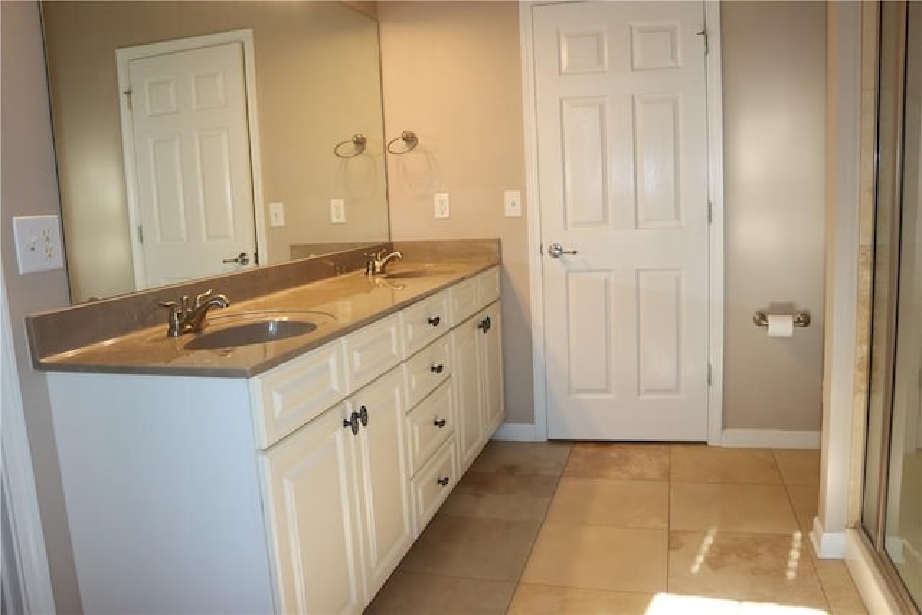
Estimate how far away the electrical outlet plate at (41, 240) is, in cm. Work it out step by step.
Opposite edges: (37, 215), (37, 272)
Actual size ~ 12.3 cm
Size in the image = 272 - 215 = 57 px
Focal length ~ 770 px
Depth = focal length * actual size / size in the image = 770 * 12.3 / 57 = 166.2 cm
